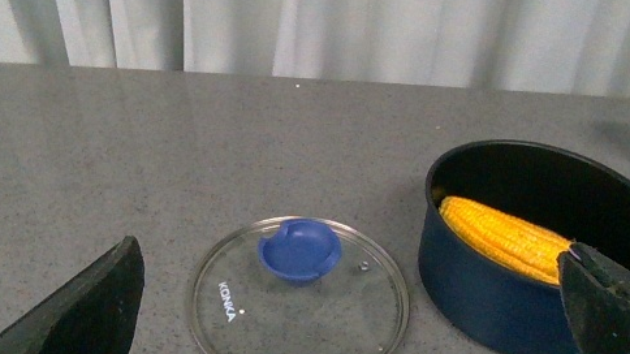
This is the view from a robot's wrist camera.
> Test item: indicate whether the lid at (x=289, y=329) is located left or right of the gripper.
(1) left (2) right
1
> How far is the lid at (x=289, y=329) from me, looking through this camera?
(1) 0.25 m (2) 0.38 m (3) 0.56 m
2
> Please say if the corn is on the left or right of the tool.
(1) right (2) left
1
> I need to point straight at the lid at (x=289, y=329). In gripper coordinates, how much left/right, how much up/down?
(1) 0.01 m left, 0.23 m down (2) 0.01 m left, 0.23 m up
1
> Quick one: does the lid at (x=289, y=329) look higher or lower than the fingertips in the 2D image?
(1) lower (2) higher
1
